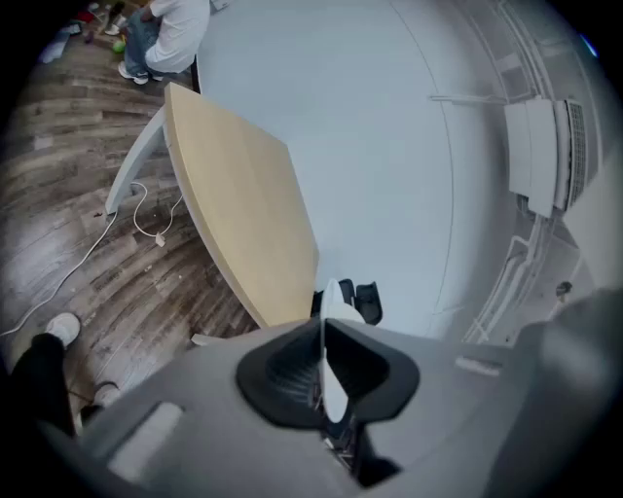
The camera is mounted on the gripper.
(1) Determine whether the spot at <420, 301> is positioned farther from the camera than the spot at <415, 329>. Write 1 for yes and 0 for no.
Solution: 0
(2) Please report the distance between the lens and the spot at <378, 287>. (Unit: metres) No need to be exact. Leave out the unit.
Solution: 1.5
(3) Can you tell how far the spot at <334, 136> is from the camera, in metres? No need to be exact. Leave out the unit.
Solution: 1.0
(4) camera to the spot at <294, 267> distance pls
(Unit: metres) No need to be exact. Leave out the unit.
Solution: 0.8
(5) Is the spot at <350, 260> nearer than 0.7 m to the camera or not? Write 1 for yes and 0 for no.
Solution: 0
